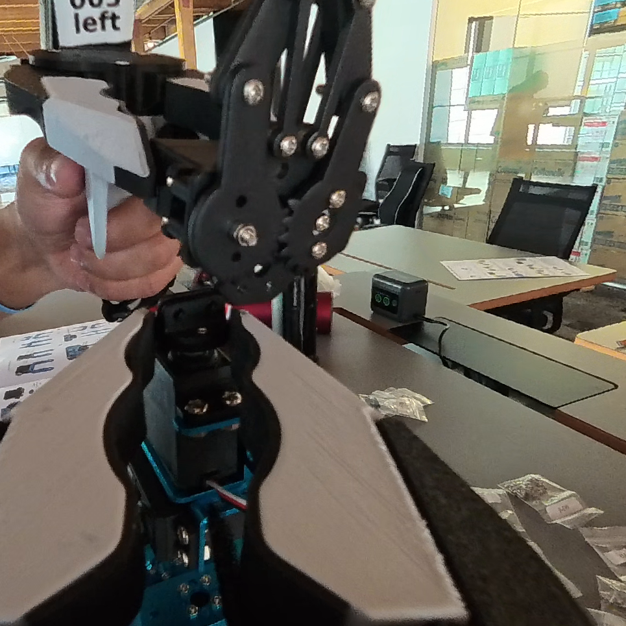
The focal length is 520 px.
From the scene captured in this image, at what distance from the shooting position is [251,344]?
11.7 cm

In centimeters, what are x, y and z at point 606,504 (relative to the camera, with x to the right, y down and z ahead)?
(21.4, 15.0, 44.3)

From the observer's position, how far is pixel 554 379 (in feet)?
2.128

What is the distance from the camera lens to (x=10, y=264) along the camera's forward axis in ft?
0.979

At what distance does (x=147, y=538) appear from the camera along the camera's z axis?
0.531 feet

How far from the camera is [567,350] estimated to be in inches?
28.56

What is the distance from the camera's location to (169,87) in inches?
8.66

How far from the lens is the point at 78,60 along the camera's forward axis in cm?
21.8

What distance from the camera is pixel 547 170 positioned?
4.908 meters

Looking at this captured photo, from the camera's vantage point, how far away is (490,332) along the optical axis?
0.781m
